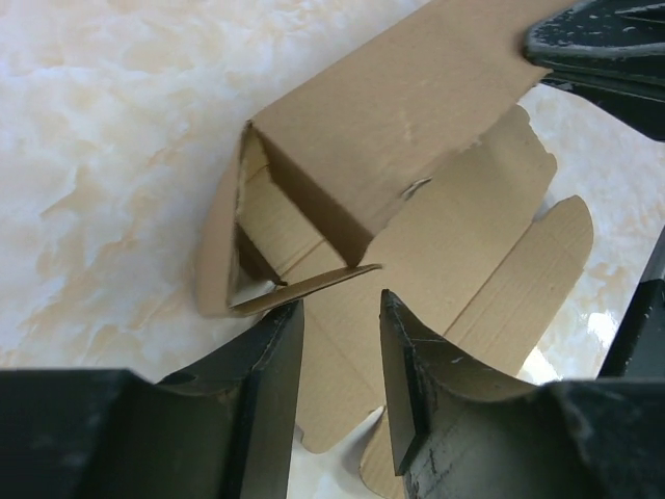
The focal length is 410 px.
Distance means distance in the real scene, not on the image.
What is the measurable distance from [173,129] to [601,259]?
33.9 centimetres

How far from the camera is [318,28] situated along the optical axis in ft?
0.835

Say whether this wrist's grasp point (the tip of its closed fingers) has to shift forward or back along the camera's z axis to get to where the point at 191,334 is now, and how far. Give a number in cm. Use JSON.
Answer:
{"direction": "forward", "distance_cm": 3.5}

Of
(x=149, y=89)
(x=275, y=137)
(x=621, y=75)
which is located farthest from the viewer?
(x=149, y=89)

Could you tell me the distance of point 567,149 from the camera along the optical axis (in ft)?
1.146

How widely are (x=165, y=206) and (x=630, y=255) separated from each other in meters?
0.382

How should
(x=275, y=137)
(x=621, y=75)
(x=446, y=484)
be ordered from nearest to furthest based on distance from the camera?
(x=446, y=484) → (x=275, y=137) → (x=621, y=75)

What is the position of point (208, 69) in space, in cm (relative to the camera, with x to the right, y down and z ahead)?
(-6.9, -9.7, 21.5)

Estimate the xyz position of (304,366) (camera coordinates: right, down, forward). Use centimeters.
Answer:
(-1.7, 5.8, 20.4)

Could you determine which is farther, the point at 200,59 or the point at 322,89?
the point at 200,59

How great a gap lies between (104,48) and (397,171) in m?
0.168

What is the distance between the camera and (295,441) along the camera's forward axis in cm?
19.6

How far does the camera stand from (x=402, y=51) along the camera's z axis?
135mm

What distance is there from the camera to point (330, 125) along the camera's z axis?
0.119 m

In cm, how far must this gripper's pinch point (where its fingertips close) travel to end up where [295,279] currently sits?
6.7

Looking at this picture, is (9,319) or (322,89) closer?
(322,89)

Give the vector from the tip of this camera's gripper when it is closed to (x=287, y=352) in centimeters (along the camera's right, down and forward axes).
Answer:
(-1.5, 0.9, -4.0)

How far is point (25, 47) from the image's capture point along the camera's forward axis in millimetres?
178

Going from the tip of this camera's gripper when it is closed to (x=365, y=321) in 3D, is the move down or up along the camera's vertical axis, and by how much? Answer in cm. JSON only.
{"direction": "down", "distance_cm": 2.0}

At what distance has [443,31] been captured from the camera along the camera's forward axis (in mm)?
142

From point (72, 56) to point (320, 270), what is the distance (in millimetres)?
156

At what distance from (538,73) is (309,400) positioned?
0.171m

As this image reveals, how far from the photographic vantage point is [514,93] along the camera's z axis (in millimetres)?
136

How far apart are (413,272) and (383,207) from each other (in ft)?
0.454

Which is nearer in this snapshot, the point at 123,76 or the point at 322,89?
the point at 322,89

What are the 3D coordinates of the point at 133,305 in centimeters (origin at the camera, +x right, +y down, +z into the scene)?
(-8.9, 2.4, 17.6)

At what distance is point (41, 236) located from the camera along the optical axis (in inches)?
6.54
